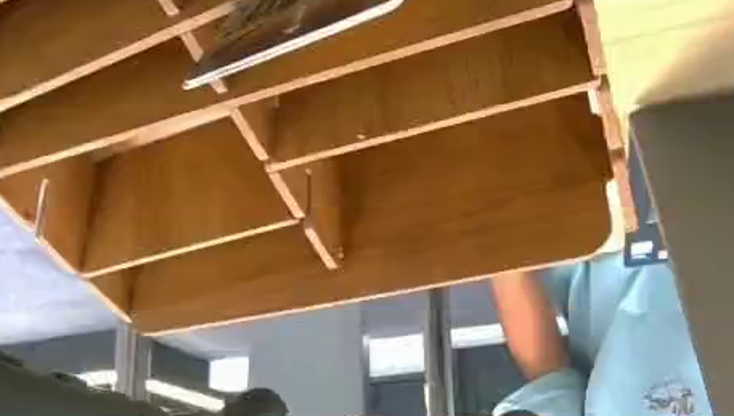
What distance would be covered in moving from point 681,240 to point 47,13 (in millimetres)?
270

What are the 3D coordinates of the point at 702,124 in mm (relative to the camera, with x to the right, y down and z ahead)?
(179, -44, 375)

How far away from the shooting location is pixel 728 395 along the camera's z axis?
0.244 m

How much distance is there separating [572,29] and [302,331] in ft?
3.466

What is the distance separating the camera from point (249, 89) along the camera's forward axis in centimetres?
20.4

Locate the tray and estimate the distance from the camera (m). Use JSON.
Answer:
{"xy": [399, 211], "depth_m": 0.266}

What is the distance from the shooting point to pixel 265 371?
3.850 ft

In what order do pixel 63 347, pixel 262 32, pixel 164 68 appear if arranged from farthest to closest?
pixel 63 347, pixel 164 68, pixel 262 32

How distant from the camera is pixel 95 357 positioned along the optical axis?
3127mm

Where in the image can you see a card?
[309,2]

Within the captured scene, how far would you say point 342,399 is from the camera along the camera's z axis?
113.7 centimetres

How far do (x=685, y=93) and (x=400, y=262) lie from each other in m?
0.228

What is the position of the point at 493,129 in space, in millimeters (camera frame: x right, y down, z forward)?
(47, -29, 262)

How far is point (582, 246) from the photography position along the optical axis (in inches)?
8.94

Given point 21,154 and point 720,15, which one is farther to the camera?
point 720,15

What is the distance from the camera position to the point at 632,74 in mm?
378

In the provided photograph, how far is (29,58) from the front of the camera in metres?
0.217

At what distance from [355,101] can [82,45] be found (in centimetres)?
8.2

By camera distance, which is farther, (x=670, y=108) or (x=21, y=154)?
(x=670, y=108)
